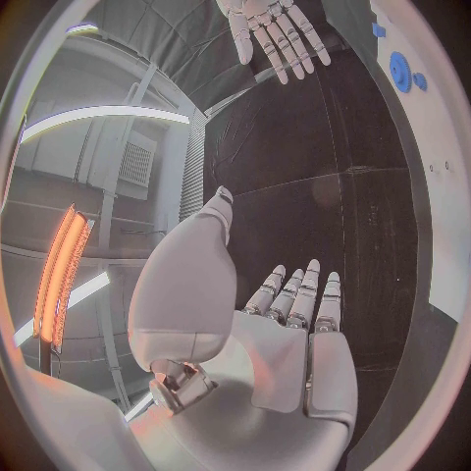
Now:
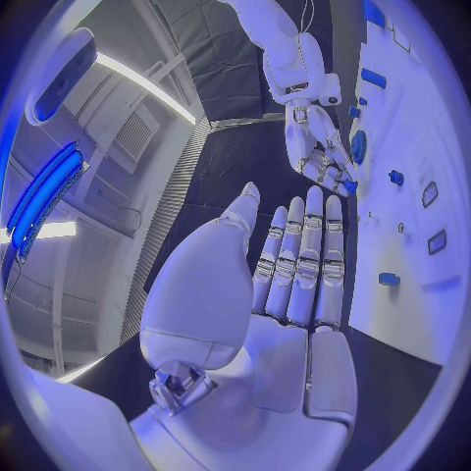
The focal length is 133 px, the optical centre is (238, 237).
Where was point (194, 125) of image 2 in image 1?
[189, 123]
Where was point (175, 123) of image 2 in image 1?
[170, 131]
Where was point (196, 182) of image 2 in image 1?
[209, 178]
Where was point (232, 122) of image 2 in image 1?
[225, 101]
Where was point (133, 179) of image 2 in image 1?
[149, 203]
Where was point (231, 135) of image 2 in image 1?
[229, 114]
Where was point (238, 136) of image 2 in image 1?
[238, 111]
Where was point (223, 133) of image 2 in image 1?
[220, 117]
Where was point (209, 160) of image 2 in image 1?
[215, 150]
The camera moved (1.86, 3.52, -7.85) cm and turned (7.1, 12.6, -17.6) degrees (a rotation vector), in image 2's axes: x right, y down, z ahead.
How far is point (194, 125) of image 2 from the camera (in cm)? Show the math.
Match in image 1: (189, 123)
Lens distortion: too large to triangulate
Depth ≈ 164.1 cm
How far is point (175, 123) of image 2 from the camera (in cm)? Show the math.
Match in image 1: (170, 131)
Lens distortion: too large to triangulate
Depth ≈ 174.9 cm
